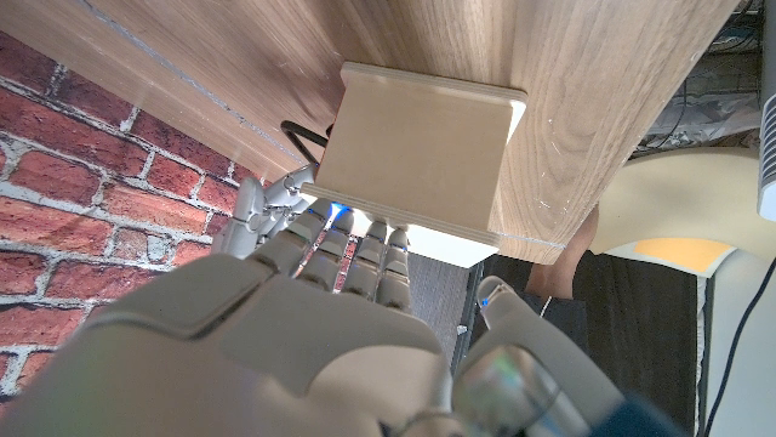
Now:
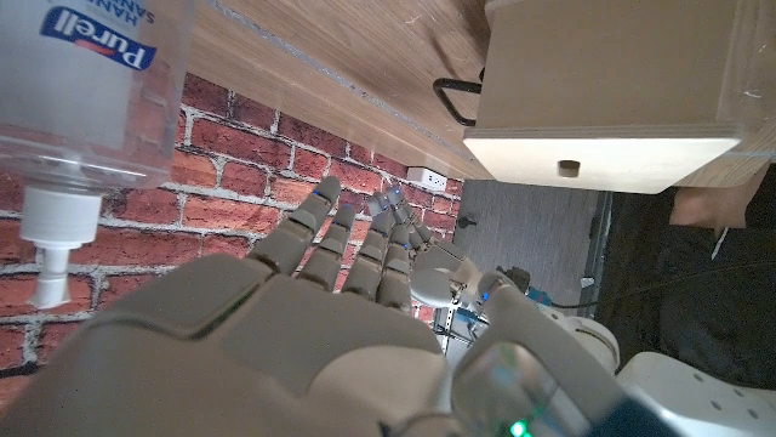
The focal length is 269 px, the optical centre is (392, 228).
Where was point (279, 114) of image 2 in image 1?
[138, 111]
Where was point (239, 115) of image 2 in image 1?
[69, 97]
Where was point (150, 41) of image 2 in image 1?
out of view
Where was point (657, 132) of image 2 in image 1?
[451, 228]
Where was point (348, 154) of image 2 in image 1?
[230, 175]
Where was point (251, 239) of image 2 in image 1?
[53, 259]
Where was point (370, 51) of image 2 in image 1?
[240, 79]
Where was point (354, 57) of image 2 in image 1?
[223, 79]
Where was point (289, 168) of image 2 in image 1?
[139, 176]
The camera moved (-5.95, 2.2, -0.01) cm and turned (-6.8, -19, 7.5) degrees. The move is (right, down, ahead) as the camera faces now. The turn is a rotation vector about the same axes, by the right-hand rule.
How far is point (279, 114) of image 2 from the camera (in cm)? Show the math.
Match in image 1: (138, 111)
Lens distortion: small, but non-square pixels can throw off triangulation
Depth by eye ~ 61.1 cm
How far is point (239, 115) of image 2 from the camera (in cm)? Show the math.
Match in image 1: (69, 97)
Lens distortion: small, but non-square pixels can throw off triangulation
Depth by eye ~ 55.8 cm
